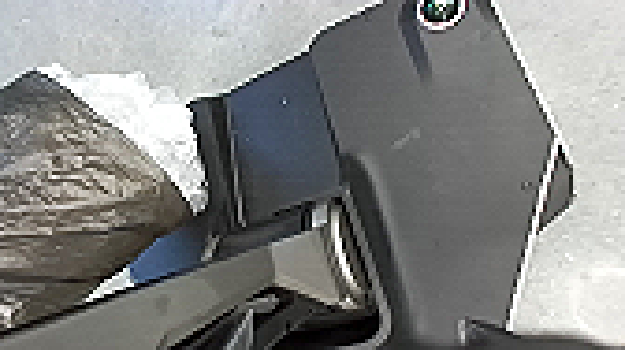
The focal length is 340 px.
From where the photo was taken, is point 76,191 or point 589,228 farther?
point 589,228

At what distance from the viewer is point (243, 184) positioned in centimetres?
53.0

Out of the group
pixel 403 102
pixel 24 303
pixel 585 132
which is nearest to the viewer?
pixel 24 303

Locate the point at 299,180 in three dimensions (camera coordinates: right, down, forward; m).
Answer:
(-0.018, 0.008, 0.494)

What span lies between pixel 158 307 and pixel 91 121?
29.0cm

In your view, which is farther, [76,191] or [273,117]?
[273,117]

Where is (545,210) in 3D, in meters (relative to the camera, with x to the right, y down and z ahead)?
(0.258, 0.039, 0.371)

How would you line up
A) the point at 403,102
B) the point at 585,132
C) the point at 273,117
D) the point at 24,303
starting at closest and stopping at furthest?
the point at 24,303 < the point at 403,102 < the point at 273,117 < the point at 585,132

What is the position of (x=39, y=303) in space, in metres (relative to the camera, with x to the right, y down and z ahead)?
(-0.256, 0.121, 0.315)

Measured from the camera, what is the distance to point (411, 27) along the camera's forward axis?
0.413m

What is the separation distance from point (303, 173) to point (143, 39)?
693 mm

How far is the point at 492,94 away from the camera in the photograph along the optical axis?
37.3 cm

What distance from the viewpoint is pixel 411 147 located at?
40.0cm

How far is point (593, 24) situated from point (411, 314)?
562mm

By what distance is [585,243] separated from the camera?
0.558 m

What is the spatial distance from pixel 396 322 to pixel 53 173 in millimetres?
397

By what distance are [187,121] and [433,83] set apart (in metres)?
0.326

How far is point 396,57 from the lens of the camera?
41.9 centimetres

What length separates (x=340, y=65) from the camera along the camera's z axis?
1.473ft

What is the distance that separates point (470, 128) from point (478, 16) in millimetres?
129

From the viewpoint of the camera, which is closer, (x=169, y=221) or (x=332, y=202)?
(x=332, y=202)

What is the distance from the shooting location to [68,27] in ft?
3.176

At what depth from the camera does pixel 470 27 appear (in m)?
0.385
